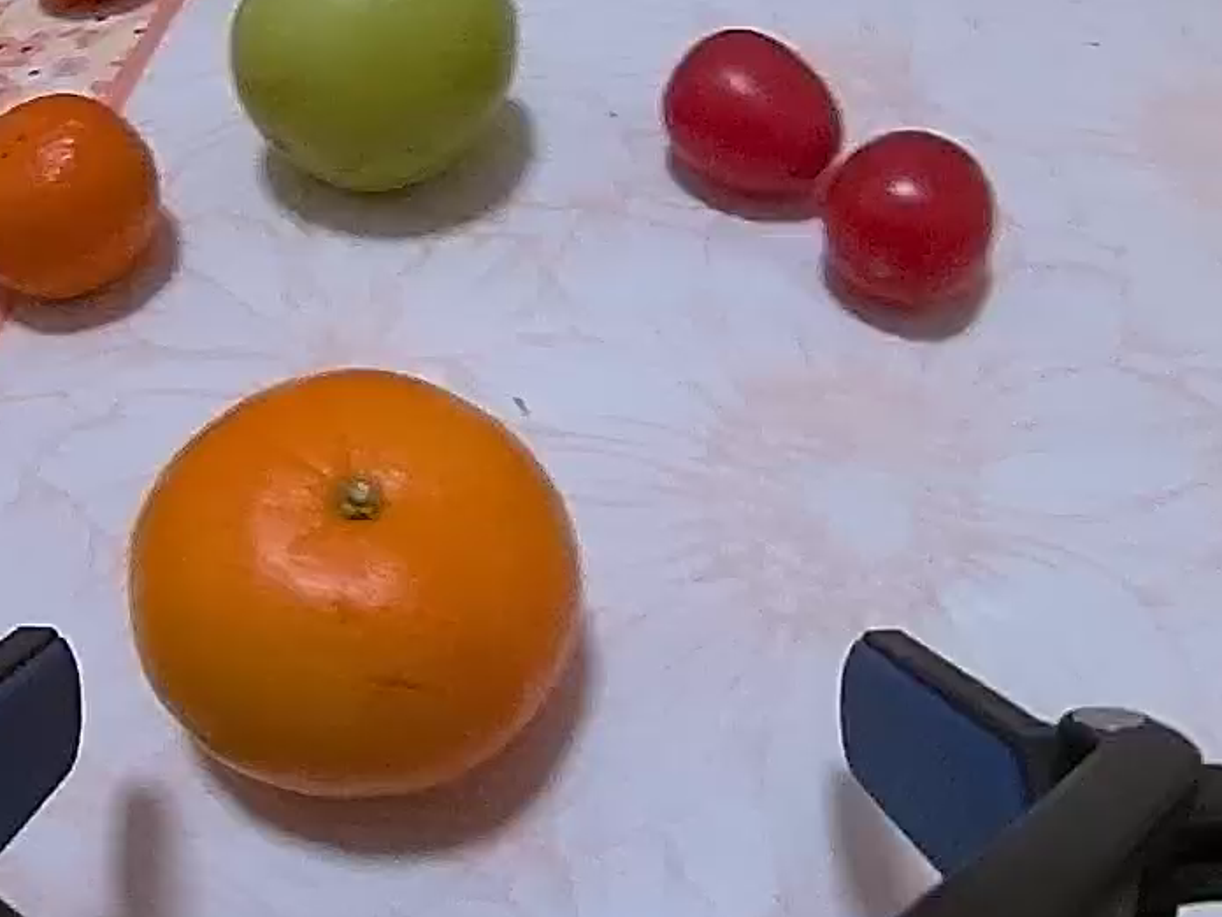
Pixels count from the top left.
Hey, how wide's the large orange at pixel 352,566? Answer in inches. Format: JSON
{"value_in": 2.2}
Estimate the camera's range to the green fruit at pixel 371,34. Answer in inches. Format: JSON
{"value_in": 8.8}
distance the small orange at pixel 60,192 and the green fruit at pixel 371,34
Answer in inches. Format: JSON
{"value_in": 2.4}
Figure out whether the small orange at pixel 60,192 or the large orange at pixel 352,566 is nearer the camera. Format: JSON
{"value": "large orange"}
